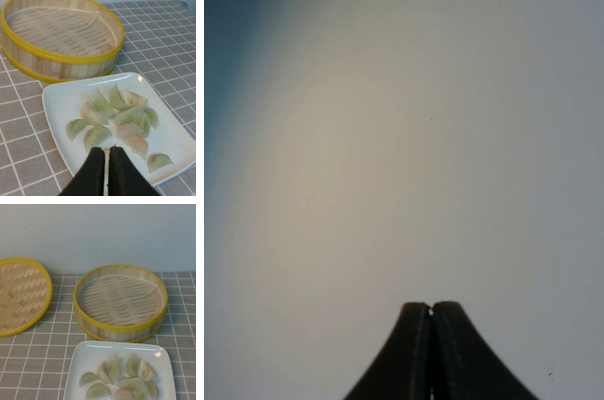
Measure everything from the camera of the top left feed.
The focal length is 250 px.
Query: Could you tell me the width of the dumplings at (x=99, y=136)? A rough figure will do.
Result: 0.03 m
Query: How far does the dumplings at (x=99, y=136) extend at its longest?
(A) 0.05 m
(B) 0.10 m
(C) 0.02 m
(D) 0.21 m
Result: A
